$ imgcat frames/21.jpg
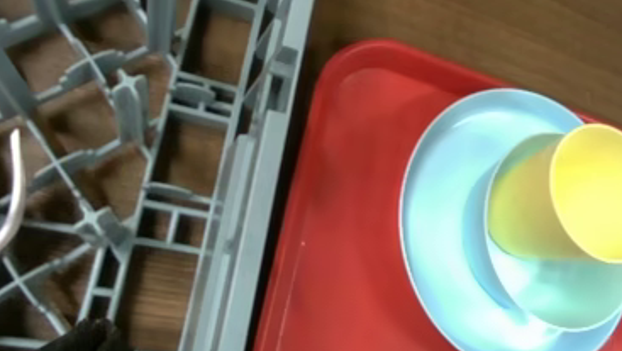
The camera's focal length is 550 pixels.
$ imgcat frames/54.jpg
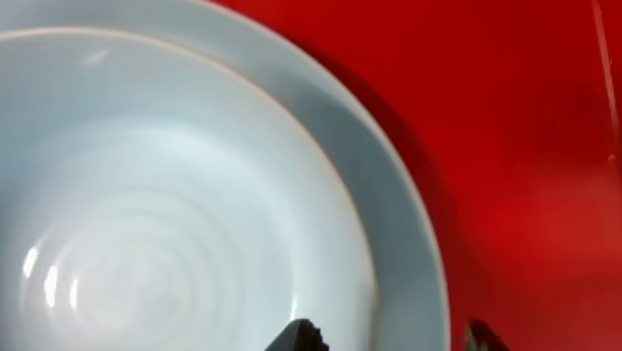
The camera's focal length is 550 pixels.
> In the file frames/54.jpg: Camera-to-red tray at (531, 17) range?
It's roughly 17.1 centimeters from the lens.
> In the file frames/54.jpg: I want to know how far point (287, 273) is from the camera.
The camera is 15.9 centimeters from point (287, 273).
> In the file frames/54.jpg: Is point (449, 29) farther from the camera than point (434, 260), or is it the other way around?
Point (449, 29) sits farther back.
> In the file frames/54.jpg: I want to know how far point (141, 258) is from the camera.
16.3 centimeters or so.
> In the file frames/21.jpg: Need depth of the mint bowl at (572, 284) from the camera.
33.1 centimeters, roughly.
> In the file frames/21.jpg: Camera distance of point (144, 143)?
It's 30.7 centimeters away.
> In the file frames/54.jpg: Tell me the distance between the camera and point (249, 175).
16.1 centimeters, roughly.
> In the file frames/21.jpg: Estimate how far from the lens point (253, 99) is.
Somewhere near 29.9 centimeters.
